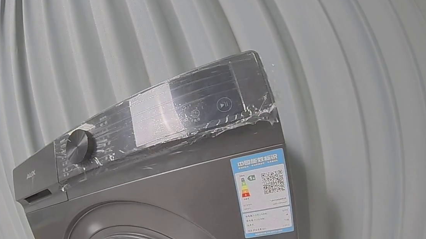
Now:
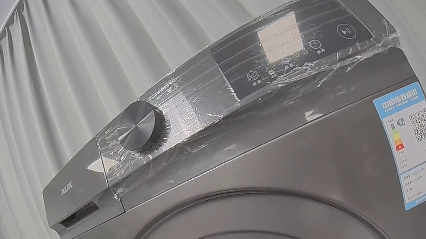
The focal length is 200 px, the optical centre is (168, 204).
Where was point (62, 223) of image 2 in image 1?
[26, 199]
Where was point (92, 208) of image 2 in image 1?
[47, 193]
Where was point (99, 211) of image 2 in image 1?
[51, 196]
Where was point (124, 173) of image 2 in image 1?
[69, 175]
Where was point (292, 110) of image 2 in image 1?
[172, 157]
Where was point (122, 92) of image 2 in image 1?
[97, 76]
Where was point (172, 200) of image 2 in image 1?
[97, 199]
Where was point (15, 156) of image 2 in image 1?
out of view
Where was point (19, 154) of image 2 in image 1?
out of view
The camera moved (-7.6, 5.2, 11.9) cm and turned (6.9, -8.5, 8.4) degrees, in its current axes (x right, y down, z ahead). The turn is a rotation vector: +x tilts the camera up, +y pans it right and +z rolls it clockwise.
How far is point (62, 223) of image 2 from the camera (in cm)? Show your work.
In image 1: (26, 199)
Lens distortion: too large to triangulate
Estimated depth ≈ 35.8 cm
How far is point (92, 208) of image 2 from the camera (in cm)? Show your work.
In image 1: (47, 193)
Lens distortion: too large to triangulate
Estimated depth ≈ 30.7 cm
